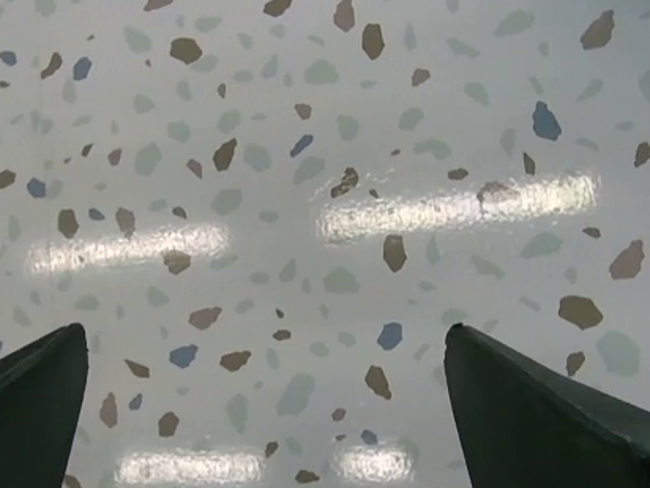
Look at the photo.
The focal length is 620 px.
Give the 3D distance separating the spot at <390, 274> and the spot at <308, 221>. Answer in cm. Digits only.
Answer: 5.4
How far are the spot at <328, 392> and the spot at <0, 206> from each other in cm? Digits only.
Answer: 24.2
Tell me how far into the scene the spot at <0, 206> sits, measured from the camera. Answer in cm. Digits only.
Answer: 38.7
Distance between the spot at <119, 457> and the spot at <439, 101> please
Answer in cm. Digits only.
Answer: 27.7
